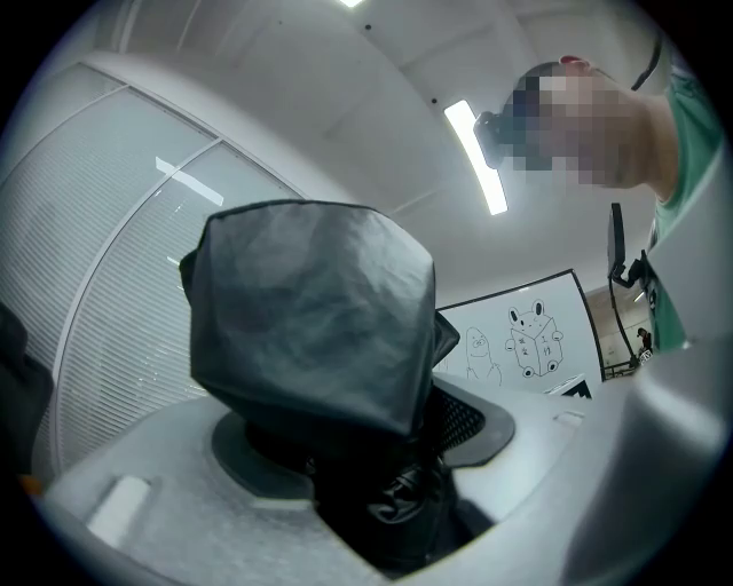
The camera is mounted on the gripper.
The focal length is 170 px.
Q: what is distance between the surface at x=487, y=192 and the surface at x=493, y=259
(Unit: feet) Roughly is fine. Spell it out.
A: Four feet.
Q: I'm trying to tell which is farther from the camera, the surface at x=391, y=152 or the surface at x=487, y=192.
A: The surface at x=391, y=152.
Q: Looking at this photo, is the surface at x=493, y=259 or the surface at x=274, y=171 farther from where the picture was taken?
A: The surface at x=493, y=259.
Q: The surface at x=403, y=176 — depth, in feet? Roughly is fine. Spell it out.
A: Six feet.
